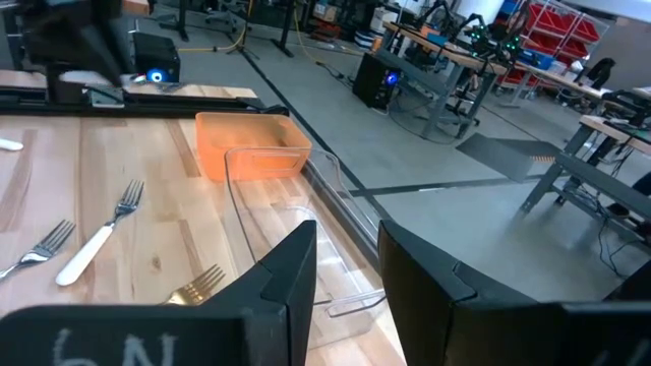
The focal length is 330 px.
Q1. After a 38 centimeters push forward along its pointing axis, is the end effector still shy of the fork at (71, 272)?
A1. No

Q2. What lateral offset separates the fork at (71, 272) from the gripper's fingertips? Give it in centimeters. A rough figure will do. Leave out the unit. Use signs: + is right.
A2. -27

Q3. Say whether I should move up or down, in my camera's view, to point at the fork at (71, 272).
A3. down

